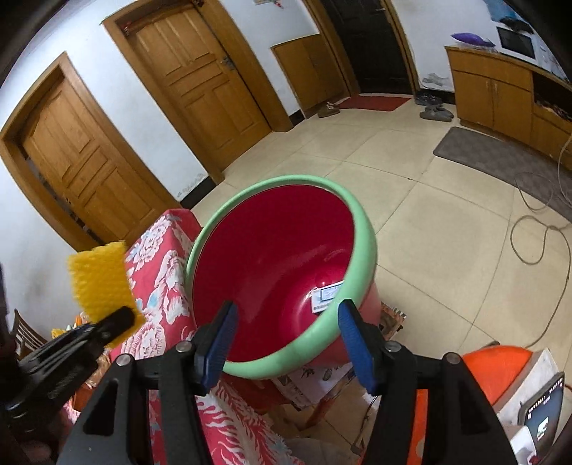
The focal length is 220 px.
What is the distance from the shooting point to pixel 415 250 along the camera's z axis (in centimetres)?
69.7

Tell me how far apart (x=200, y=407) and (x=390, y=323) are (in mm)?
340

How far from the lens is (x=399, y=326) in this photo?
1.141ft

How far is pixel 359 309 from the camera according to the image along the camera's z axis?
151mm

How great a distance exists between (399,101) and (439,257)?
5.862ft

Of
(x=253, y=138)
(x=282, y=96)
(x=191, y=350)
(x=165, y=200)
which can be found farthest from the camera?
(x=253, y=138)

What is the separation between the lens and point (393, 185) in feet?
3.098

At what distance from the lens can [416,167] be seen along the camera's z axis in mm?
944

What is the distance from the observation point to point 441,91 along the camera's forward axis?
1.206 m

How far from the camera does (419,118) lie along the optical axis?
4.057 ft

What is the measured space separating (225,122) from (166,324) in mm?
2148

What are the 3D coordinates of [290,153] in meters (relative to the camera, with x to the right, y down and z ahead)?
(0.027, -0.749, 1.618)

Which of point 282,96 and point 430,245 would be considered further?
point 282,96

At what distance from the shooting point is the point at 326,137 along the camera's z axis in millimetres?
1554

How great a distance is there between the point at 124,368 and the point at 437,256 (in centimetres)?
83.1

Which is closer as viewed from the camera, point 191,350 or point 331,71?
point 191,350

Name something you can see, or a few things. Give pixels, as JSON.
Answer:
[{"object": "white medicine box", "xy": [327, 295]}]

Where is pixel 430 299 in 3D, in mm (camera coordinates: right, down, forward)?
(454, 162, 571)
